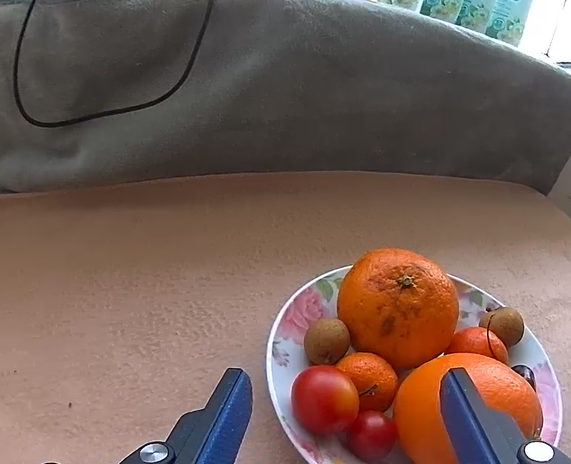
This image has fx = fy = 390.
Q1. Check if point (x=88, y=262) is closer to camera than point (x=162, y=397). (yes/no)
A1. No.

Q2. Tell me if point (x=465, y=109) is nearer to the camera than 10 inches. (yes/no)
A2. No.

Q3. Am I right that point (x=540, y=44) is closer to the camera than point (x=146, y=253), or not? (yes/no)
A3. No.

